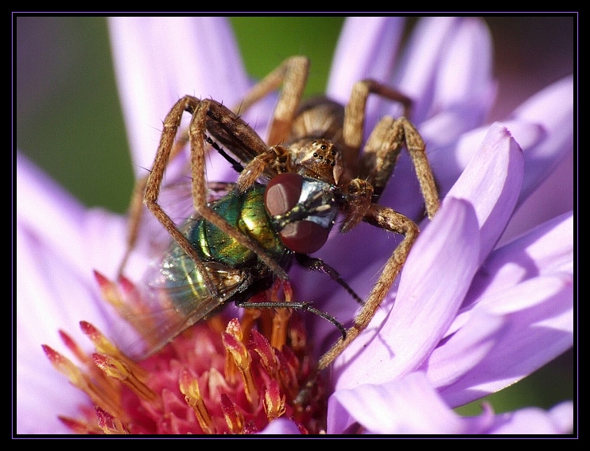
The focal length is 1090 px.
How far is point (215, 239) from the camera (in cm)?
5.0
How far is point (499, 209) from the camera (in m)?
0.05
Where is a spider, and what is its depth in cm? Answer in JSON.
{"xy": [291, 192], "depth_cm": 4.9}
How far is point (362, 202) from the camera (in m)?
0.05
